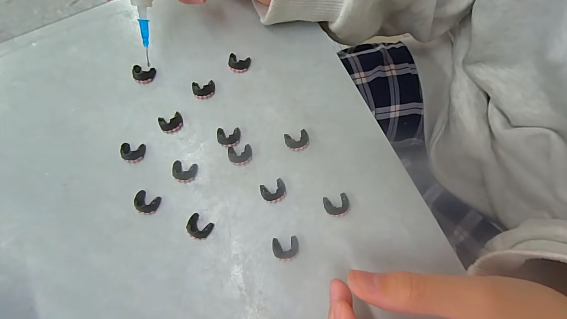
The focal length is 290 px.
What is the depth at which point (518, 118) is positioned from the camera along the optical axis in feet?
0.906

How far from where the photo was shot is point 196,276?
7.02 inches

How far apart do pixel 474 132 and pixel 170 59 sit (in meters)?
0.291

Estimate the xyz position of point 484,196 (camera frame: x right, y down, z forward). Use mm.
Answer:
(220, 40, 315)

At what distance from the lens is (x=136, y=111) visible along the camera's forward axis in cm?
21.1

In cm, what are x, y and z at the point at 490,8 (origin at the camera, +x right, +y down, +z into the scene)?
(16.8, -12.3, 23.5)

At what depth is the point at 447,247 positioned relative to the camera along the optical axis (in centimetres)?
17.7

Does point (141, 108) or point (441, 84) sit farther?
point (441, 84)

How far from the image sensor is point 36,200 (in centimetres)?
19.6

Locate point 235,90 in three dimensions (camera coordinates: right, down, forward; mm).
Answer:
(-35, -51, 214)

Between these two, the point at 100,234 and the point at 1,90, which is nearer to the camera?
the point at 100,234

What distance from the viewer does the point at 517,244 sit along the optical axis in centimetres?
19.4

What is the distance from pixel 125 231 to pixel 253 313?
0.097 m

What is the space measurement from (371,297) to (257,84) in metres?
0.157

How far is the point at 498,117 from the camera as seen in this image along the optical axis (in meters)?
0.286

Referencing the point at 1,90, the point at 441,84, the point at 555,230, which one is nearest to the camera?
the point at 555,230

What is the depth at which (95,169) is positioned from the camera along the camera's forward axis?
0.200 metres

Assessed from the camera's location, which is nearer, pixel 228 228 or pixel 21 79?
pixel 228 228

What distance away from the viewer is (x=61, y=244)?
0.187 meters

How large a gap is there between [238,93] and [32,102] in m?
0.154

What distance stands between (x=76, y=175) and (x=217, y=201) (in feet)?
0.331

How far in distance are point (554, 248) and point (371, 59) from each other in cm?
24.2

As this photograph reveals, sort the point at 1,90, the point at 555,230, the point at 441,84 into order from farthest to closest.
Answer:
the point at 441,84, the point at 1,90, the point at 555,230
